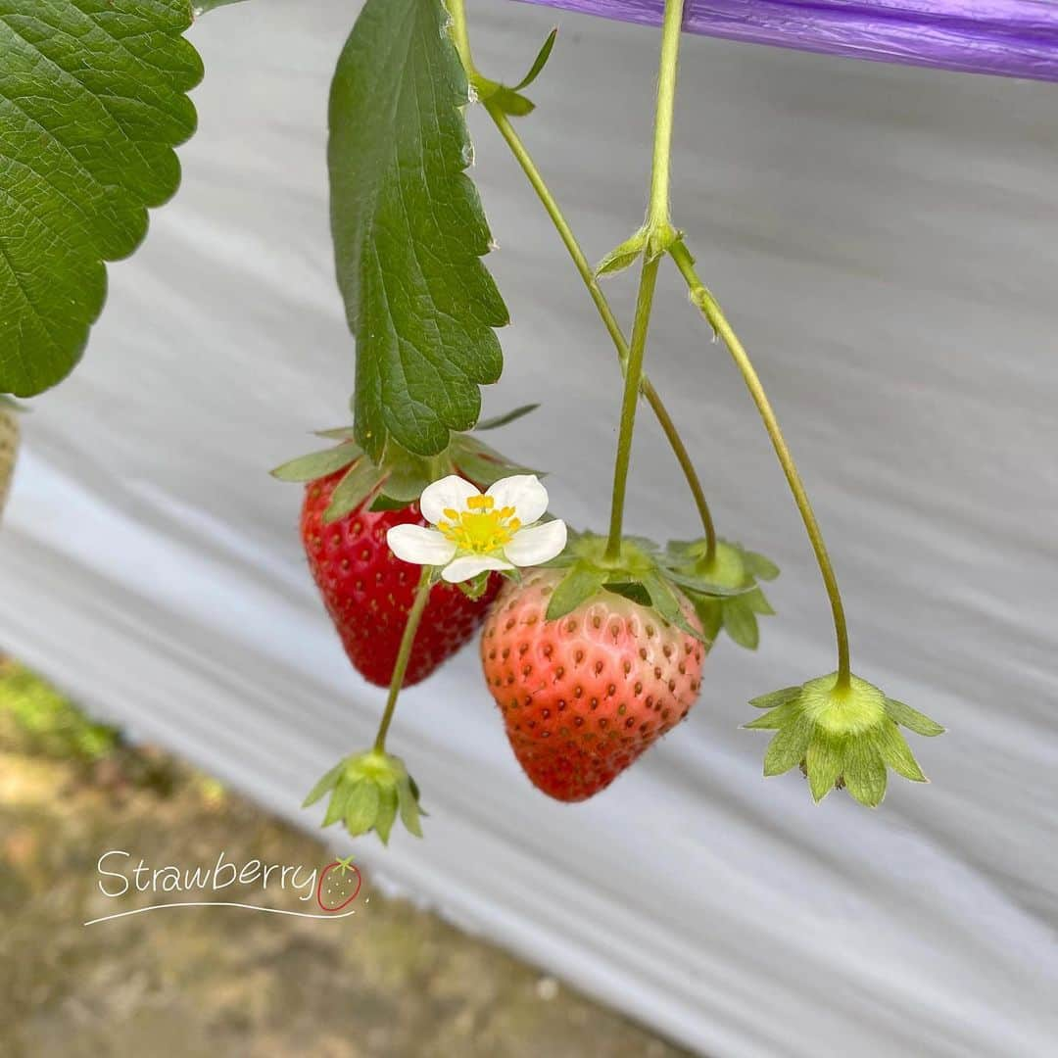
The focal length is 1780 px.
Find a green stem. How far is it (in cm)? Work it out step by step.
Position in the image: (605, 314)
Opposite edges: (488, 102), (713, 555)
Span in the image = sqrt((713 - 488)^2 + (555 - 102)^2) = 506 px
Physical span ≈ 7.1 cm
Distance from the camera = focal length * physical span / span in the image = 1780 * 7.1 / 506 = 25.0 cm
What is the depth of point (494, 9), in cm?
32.8
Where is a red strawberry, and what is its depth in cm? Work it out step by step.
Position in the image: (585, 682)
Opposite edges: (481, 642), (680, 719)
Span in the image = sqrt((680 - 481)^2 + (719 - 642)^2) = 213 px
Physical span ≈ 3.3 cm
Distance from the camera = focal length * physical span / span in the image = 1780 * 3.3 / 213 = 27.6 cm
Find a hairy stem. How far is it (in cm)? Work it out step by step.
Position in the image: (777, 441)
Opposite edges: (682, 245), (846, 686)
Span in the image = sqrt((846 - 682)^2 + (686 - 245)^2) = 471 px
Physical span ≈ 6.2 cm
Distance from the camera = focal length * physical span / span in the image = 1780 * 6.2 / 471 = 23.4 cm
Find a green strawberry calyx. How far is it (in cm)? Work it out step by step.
Position in the image: (399, 467)
Opposite edges: (274, 476), (539, 472)
Span in the image = sqrt((539 - 274)^2 + (476 - 472)^2) = 265 px
Physical span ≈ 4.2 cm
Distance from the camera = focal length * physical span / span in the image = 1780 * 4.2 / 265 = 28.2 cm
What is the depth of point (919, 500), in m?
0.344
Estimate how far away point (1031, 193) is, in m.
0.293
